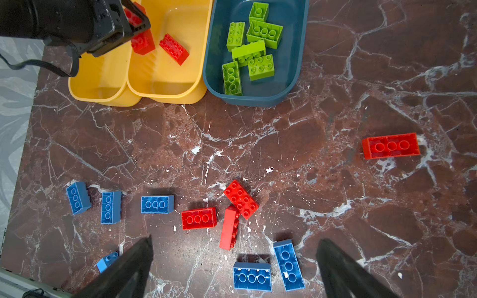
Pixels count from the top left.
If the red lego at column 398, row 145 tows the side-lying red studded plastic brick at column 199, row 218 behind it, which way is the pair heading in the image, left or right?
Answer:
right
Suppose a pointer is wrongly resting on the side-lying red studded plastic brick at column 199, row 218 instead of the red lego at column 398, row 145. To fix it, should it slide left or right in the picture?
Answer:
right
